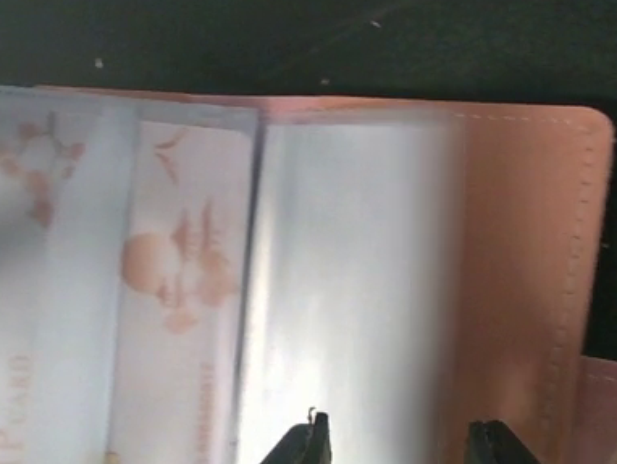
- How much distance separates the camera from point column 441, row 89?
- Approx. 0.121 meters
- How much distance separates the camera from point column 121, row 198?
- Approx. 0.134 meters
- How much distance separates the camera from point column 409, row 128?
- Approx. 0.107 meters
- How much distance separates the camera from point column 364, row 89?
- Approx. 0.131 meters
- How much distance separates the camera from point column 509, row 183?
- Approx. 0.104 meters
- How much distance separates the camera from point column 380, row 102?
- Approx. 0.124 meters
